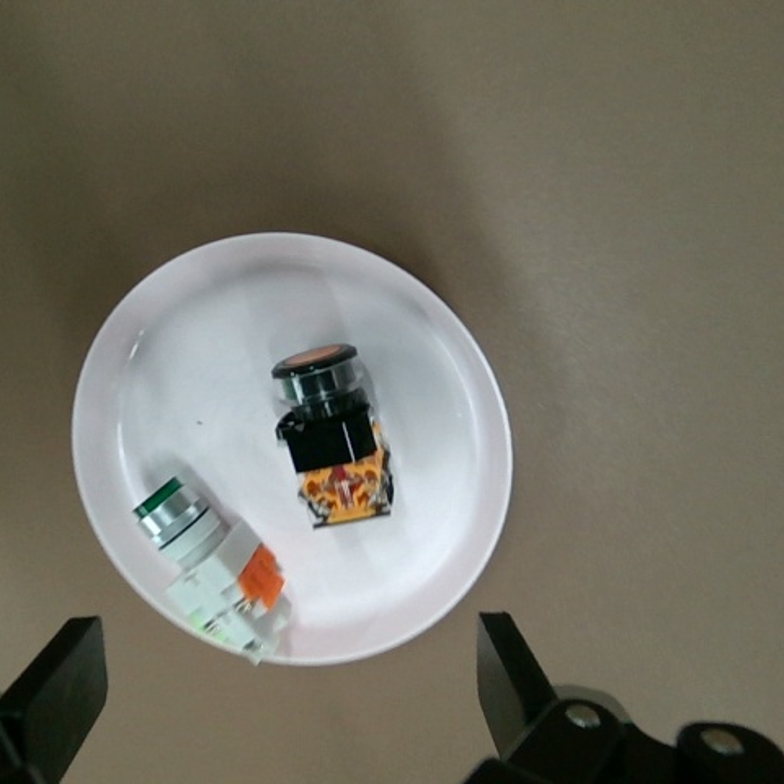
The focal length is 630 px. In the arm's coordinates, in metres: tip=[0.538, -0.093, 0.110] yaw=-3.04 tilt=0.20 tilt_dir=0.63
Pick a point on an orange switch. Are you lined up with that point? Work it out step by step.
Orange switch: at (332, 435)
Going straight down, the gripper lands at: (341, 498)
Offset right in the image ≈ -0.002 m
Offset up in the image ≈ 0.026 m
Image right, in the arm's axes = (cos(yaw), sin(yaw)) = (cos(-3.04), sin(-3.04)) = (-0.995, -0.101)
Image up, in the arm's axes = (-sin(yaw), cos(yaw)) = (0.101, -0.995)
Move = offset right × image right + offset up × image up = -0.002 × (-0.995, -0.101) + 0.026 × (0.101, -0.995) = (0.005, -0.026) m
Target = tip + move = (0.538, -0.093) + (0.005, -0.026) = (0.543, -0.119) m
Length of the move = √(0.005² + (-0.026)²) = 0.026 m
Lined up (within 0.02 m)? 0.026 ≥ 0.02, so no
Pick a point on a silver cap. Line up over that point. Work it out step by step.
Silver cap: at (211, 564)
Going straight down, the gripper lands at: (341, 498)
Offset right in the image ≈ -0.053 m
Offset up in the image ≈ -0.030 m
Image right, in the arm's axes = (cos(yaw), sin(yaw)) = (cos(-3.04), sin(-3.04)) = (-0.995, -0.101)
Image up, in the arm's axes = (-sin(yaw), cos(yaw)) = (0.101, -0.995)
Move = offset right × image right + offset up × image up = -0.053 × (-0.995, -0.101) + (-0.030) × (0.101, -0.995) = (0.050, 0.035) m
Target = tip + move = (0.538, -0.093) + (0.050, 0.035) = (0.588, -0.058) m
Length of the move = √(0.050² + 0.035²) = 0.061 m
Lined up before the move (within 0.02 m)? 0.061 ≥ 0.02, so no
